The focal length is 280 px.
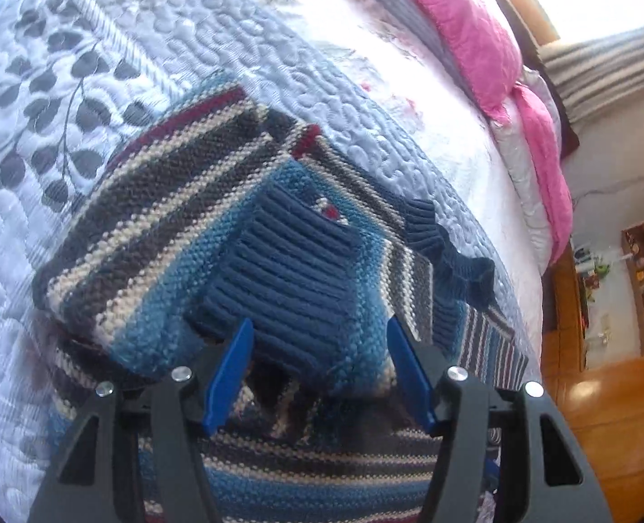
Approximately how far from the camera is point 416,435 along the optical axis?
187 millimetres

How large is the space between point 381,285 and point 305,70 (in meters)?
0.209

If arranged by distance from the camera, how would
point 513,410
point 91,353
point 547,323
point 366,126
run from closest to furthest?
point 513,410
point 91,353
point 366,126
point 547,323

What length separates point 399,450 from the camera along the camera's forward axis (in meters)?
0.173

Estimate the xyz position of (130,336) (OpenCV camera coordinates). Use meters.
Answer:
(-0.072, 0.029, 0.084)

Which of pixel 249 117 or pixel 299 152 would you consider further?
pixel 299 152

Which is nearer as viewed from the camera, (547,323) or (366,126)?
(366,126)

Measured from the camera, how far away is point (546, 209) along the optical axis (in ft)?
2.366

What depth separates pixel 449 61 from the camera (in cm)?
49.9

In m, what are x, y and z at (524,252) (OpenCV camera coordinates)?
(0.602, -0.023, 0.666)

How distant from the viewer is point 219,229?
0.135m

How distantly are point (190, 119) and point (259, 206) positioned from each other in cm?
6.5

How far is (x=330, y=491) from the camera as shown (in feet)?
0.429

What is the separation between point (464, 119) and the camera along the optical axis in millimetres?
439

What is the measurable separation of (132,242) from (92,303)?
0.106ft

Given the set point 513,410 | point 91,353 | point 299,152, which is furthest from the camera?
point 299,152

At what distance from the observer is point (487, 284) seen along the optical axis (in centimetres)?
30.3

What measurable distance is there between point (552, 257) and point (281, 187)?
120.4cm

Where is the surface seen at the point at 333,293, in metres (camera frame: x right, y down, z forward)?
(0.006, 0.017, 0.149)

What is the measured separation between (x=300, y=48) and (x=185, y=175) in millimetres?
196

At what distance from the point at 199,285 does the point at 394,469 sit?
0.191 meters

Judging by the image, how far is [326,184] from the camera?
0.197 metres

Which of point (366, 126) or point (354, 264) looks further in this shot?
point (366, 126)
